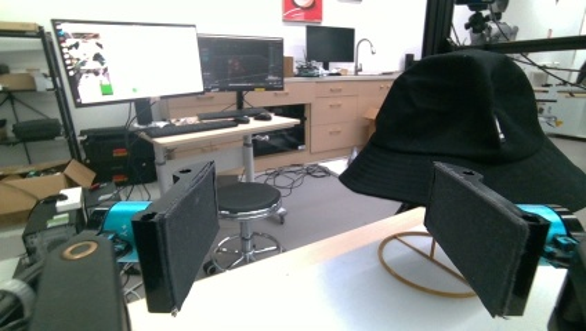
Estimate how far point (474, 295) lies from the hat at (477, 117) in the physical scene. Reply in plain English. -> Roughly 0.229 metres.
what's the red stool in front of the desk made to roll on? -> the stool's seat is actually black, not red, and it has a metal base.
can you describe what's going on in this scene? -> a gripper with two dark jaws is over a pale table, with a bucket hat resting on a stand to the right. behind it there's a round stool and a desk with monitors. further back are wooden cabinets with a sink and tap, and there are cables on the floor.
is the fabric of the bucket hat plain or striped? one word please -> plain
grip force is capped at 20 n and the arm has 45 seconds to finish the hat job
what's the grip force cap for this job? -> 20 n
